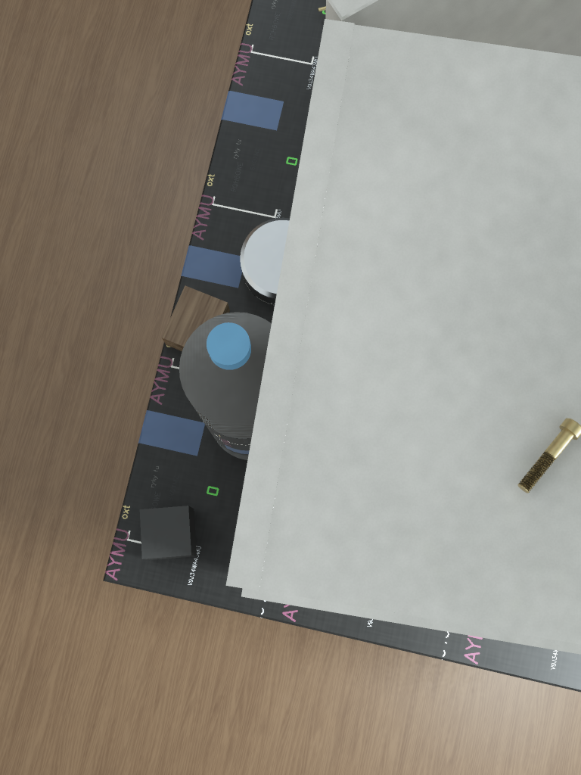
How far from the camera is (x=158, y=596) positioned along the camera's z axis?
1.64 metres

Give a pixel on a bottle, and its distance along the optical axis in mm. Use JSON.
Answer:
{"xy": [226, 376], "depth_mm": 699}

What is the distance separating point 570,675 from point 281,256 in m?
0.49

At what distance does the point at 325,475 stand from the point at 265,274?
0.57 meters

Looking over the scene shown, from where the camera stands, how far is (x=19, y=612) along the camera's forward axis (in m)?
1.64

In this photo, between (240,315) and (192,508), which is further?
(192,508)

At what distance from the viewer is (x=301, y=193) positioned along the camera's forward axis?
17.64 inches

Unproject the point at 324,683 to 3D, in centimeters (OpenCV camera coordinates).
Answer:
(5.5, 48.7, 161.3)

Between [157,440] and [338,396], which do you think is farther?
[157,440]

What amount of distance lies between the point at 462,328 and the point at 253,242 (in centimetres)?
56.6

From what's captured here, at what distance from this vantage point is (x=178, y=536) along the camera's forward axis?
2.994ft

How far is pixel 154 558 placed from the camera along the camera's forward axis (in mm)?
931

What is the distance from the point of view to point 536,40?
629 millimetres

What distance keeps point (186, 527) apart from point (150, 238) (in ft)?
3.12

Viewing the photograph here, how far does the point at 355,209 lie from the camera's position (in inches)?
17.59

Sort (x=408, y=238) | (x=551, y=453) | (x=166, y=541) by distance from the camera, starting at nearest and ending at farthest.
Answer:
(x=551, y=453) < (x=408, y=238) < (x=166, y=541)

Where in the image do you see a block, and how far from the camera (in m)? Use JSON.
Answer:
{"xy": [168, 533], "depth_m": 0.913}

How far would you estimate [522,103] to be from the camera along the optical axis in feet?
1.49

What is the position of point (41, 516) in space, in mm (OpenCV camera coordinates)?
(-425, 220, 1673)
